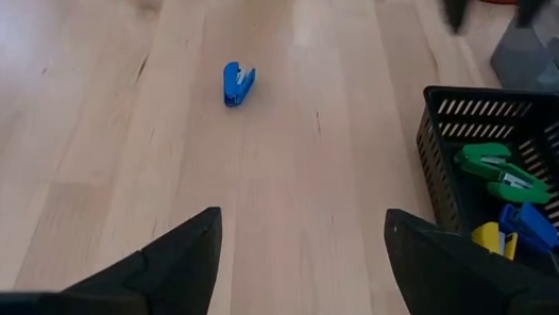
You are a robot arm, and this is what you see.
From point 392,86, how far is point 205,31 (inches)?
7.7 in
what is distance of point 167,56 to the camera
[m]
0.335 m
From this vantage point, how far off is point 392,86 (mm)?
334 mm
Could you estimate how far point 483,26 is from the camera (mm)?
391 mm
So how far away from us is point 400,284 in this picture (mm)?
96 mm
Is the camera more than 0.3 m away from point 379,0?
Yes
